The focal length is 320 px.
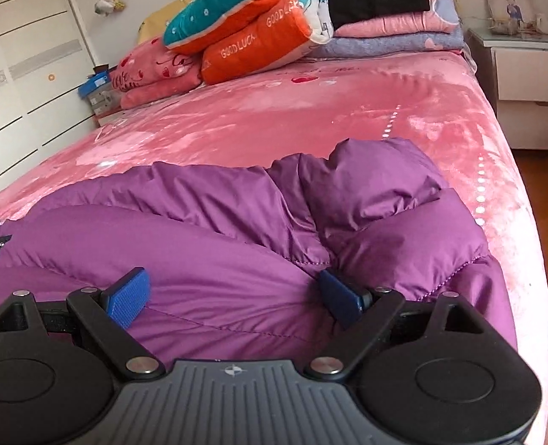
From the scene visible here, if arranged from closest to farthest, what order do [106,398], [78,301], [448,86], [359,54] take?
[106,398] → [78,301] → [448,86] → [359,54]

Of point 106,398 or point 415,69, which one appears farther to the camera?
point 415,69

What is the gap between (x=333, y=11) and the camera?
2.842 feet

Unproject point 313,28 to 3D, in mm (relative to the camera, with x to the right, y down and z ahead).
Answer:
(138, -610, 839)

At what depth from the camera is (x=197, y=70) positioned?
3.965 ft

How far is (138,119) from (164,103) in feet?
0.566

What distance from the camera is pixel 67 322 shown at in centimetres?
7.8

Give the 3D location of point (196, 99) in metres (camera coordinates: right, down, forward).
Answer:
(-0.270, -0.438, 1.012)

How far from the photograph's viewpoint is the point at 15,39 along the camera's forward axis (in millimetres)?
1414

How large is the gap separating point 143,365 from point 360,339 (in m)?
0.050

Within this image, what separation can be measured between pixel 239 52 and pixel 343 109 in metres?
0.664

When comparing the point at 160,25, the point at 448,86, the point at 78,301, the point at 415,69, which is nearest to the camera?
the point at 78,301

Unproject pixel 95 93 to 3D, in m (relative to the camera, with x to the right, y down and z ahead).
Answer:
(-1.361, -0.993, 1.945)

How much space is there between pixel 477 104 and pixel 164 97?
133.8 cm

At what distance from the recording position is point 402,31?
794 millimetres

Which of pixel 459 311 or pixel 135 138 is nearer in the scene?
pixel 459 311

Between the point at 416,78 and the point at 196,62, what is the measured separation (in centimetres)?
97.4

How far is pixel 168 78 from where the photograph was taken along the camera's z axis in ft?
4.088

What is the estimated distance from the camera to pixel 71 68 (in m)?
1.907

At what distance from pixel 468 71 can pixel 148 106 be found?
135.2 cm

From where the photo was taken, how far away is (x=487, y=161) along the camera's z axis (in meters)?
0.279

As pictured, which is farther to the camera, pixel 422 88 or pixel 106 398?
pixel 422 88

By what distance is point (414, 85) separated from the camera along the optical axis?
0.552 meters
